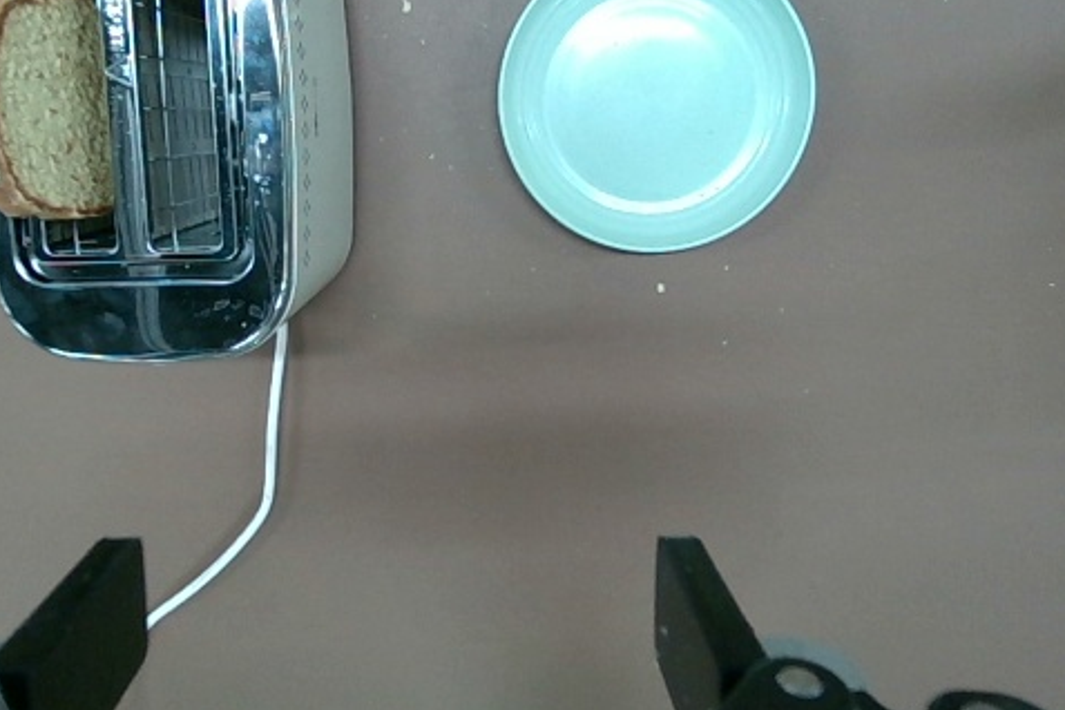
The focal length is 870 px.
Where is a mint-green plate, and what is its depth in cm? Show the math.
Position in the image: (657, 72)
Edges: (499, 93), (813, 93)
Span in the image = 813 - 499 = 314 px
Actual span ≈ 19.8 cm
Depth = focal length · actual span / span in the image = 870 · 19.8 / 314 = 54.9 cm
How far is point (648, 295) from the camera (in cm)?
58.8
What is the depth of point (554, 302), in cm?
59.2
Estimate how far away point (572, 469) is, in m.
0.607
